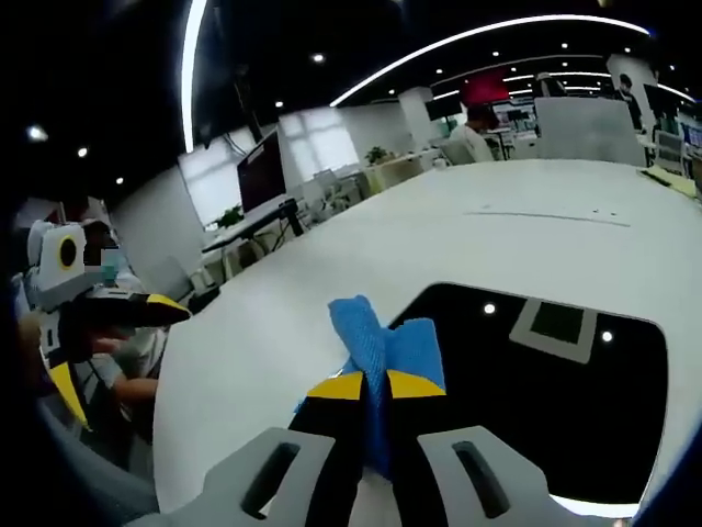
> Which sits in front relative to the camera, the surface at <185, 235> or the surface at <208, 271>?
surface at <208, 271>
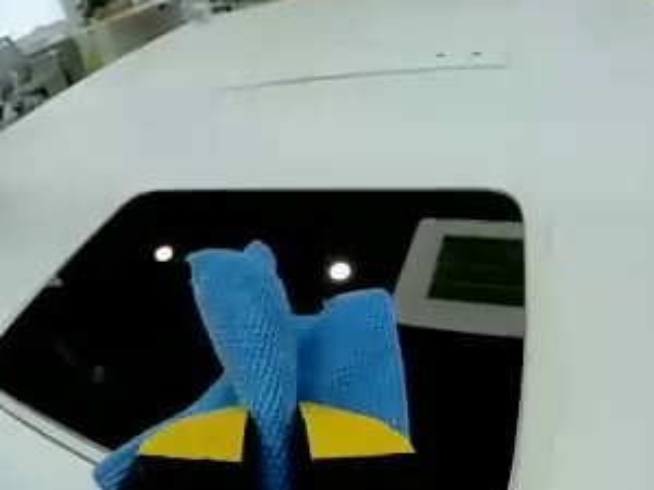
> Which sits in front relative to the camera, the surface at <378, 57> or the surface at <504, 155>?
surface at <504, 155>
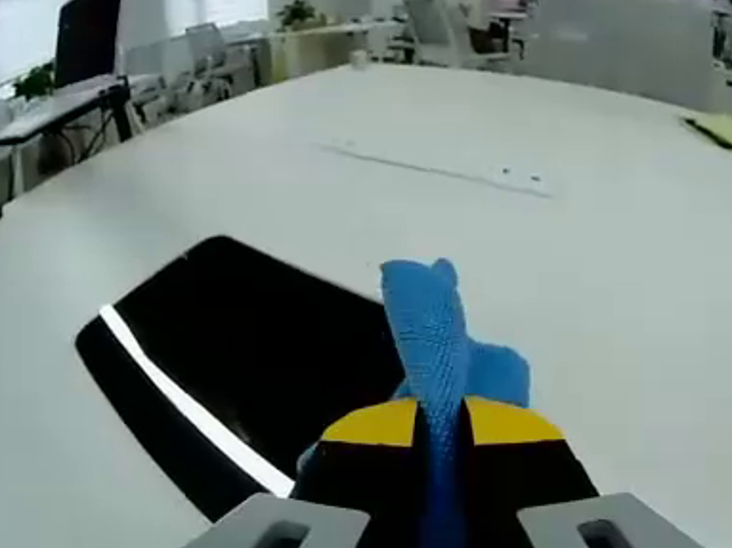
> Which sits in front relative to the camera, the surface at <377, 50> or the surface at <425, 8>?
surface at <425, 8>
